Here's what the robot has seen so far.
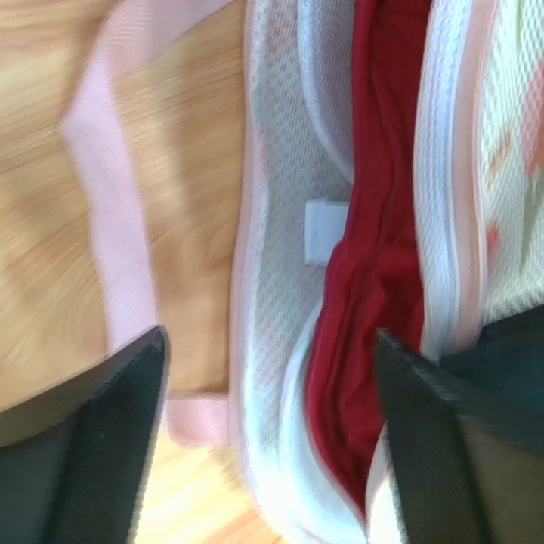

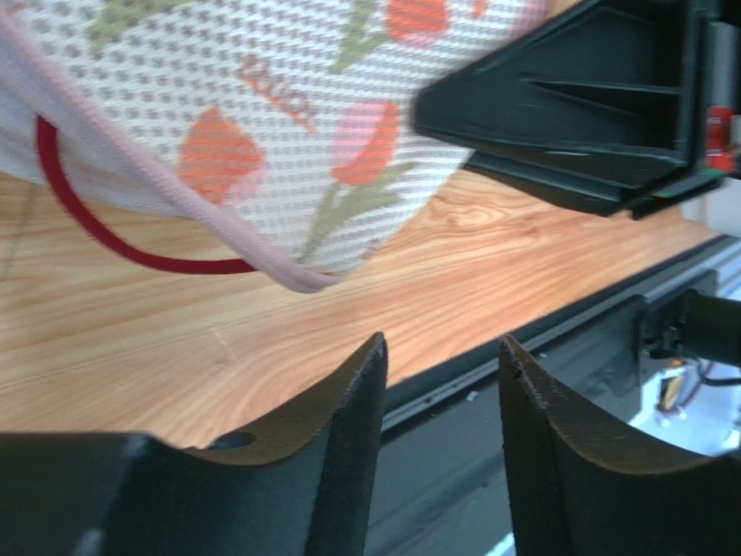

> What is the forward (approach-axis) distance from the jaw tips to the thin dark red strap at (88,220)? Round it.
1 inch
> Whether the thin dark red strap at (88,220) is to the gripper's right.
No
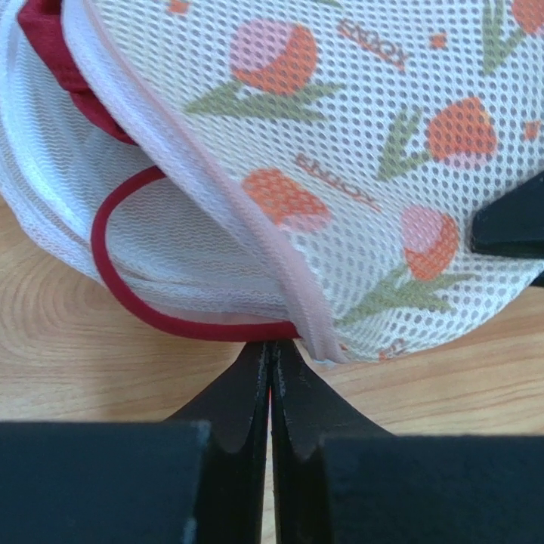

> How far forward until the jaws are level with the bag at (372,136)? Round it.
1 inch
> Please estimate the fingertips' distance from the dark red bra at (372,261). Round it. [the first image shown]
2 inches
